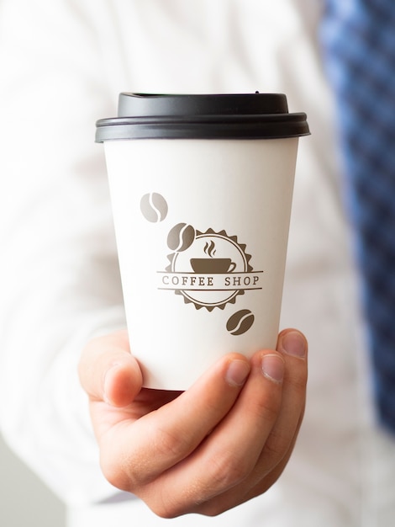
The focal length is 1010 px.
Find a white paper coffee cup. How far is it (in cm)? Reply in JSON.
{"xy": [200, 225], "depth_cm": 42.9}
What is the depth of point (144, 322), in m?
0.454
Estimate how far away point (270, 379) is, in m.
0.433
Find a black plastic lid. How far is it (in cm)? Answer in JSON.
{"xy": [202, 118], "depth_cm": 41.1}
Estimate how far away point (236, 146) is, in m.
0.420
